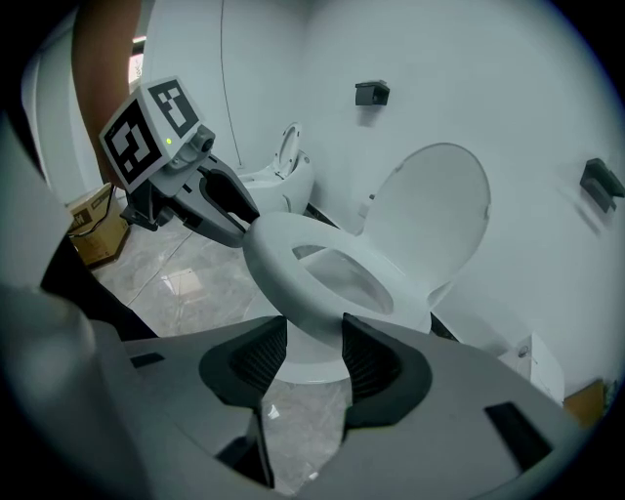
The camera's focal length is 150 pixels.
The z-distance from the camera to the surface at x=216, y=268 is 0.85 metres.
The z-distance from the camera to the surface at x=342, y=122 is 0.86 metres.
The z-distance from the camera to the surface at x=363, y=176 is 0.88 metres.
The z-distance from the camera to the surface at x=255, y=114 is 1.12 metres.
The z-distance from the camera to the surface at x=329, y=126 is 0.97 metres.
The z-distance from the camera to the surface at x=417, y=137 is 0.53 metres.
